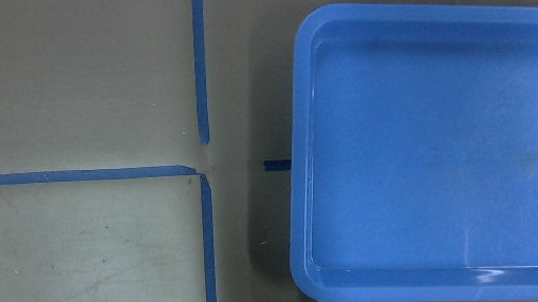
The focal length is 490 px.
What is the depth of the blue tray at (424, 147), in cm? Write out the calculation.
True size ≈ 26.3 cm
Edges: (422, 6), (422, 300)
Apparent size = 300 - 6 = 294 px
Distance from the camera = focal length * true size / apparent size = 490 * 26.3 / 294 = 43.8 cm
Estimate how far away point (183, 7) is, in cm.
44.9
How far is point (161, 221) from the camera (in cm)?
47.0
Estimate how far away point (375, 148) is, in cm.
46.5
